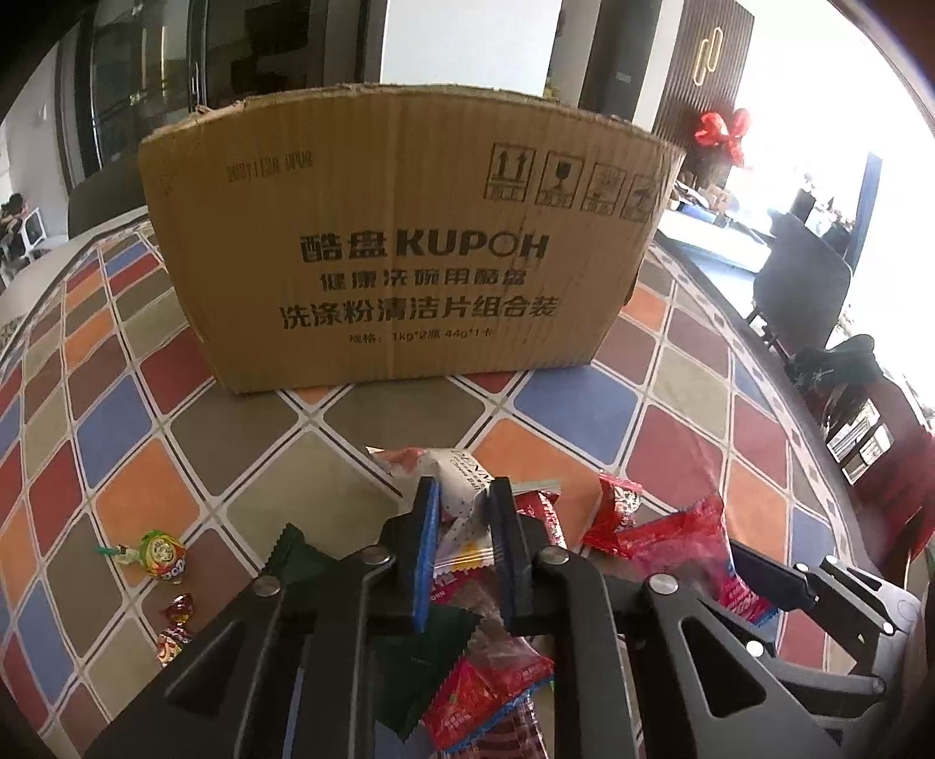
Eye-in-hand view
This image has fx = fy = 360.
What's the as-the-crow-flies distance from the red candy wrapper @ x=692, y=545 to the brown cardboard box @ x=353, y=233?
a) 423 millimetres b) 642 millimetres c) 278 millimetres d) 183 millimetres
d
